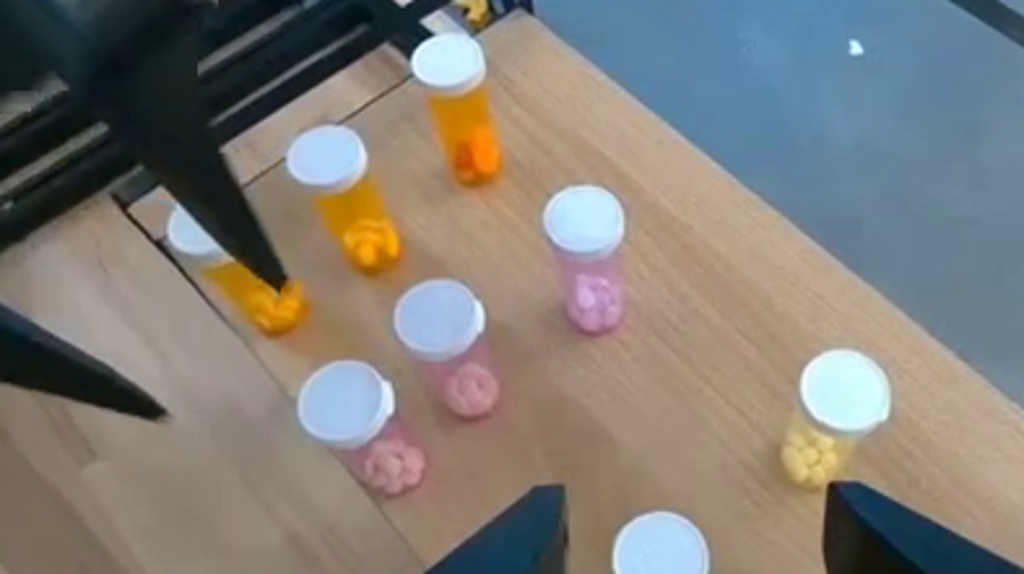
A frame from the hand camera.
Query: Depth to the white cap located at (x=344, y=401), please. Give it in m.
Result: 0.252 meters
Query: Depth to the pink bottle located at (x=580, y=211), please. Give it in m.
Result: 0.279 meters
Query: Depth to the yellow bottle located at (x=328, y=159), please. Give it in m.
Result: 0.294 meters
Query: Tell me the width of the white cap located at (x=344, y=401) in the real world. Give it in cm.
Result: 2.6 centimeters
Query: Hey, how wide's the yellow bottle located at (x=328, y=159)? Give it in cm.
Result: 2.6 centimeters
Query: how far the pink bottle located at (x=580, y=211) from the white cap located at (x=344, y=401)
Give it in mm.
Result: 97 millimeters
